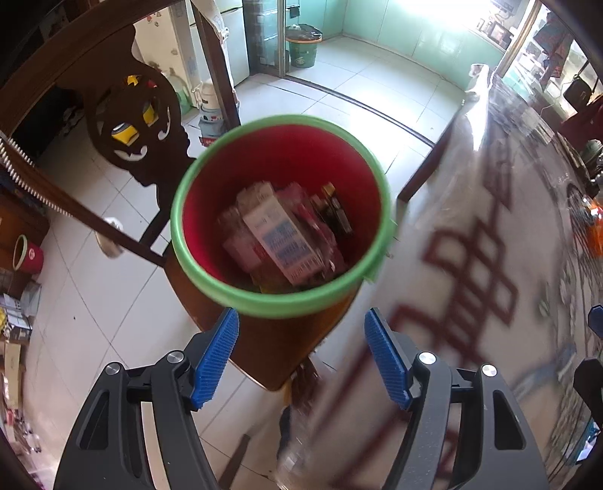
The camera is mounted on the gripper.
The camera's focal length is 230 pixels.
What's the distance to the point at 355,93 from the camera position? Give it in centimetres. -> Roughly 128.3 centimeters.
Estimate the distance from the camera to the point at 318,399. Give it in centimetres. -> Roughly 14.5 centimeters.
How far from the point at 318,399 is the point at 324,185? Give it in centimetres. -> Roughly 29.5 centimeters.
